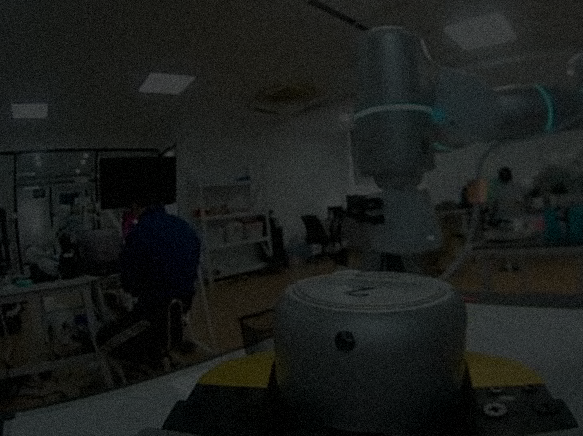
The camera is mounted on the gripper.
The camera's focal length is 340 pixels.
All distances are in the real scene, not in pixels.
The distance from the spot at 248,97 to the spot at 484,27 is 10.5 ft.
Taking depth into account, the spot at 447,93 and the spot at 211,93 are 14.3 ft apart.
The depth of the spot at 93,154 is 17.1 ft.
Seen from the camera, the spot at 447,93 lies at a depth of 1.2 ft.
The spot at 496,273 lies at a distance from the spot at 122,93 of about 16.9 ft.
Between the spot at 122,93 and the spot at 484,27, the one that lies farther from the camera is the spot at 122,93.
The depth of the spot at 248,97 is 15.1 ft.
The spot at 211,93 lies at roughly 14.0 ft from the camera.
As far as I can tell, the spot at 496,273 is 11.3 ft from the camera.
